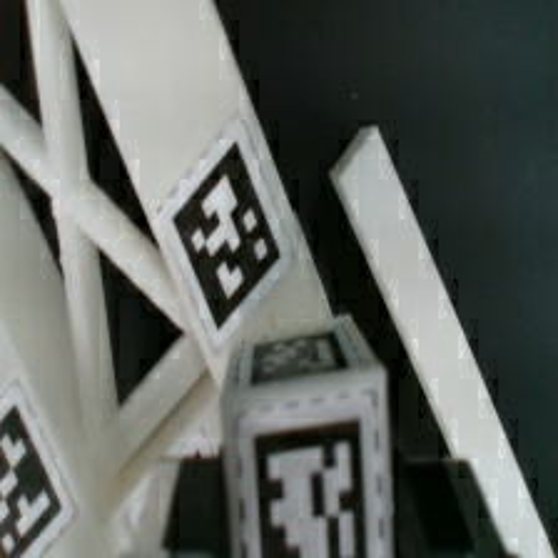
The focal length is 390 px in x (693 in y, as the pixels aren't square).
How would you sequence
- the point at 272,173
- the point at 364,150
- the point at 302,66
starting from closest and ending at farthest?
the point at 272,173 < the point at 364,150 < the point at 302,66

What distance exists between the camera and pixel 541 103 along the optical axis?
0.649 ft

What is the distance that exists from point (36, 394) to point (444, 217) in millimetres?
180

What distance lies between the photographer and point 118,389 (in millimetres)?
206

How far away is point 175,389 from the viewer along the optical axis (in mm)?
106

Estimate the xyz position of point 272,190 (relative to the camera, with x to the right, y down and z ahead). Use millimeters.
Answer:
(-3, -12, 98)

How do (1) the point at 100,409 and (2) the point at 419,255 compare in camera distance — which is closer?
(1) the point at 100,409

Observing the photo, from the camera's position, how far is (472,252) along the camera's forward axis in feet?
0.669

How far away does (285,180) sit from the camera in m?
0.198

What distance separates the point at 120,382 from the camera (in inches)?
8.11

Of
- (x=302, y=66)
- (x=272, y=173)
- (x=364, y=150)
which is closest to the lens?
(x=272, y=173)

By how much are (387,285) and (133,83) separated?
116 millimetres

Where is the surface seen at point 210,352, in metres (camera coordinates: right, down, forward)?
(-0.019, 0.011, 0.102)

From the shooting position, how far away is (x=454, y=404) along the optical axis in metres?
0.179

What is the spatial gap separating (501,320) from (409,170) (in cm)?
6.8

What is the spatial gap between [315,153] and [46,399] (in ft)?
0.433

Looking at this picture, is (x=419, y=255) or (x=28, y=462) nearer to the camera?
(x=28, y=462)

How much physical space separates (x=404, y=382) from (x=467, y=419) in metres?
0.036

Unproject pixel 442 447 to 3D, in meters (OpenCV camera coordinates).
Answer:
(0.086, 0.053, 0.214)

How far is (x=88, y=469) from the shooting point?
0.108m

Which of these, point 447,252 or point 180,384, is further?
point 447,252

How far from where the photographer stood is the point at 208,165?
0.097m

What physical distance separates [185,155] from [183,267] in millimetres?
16
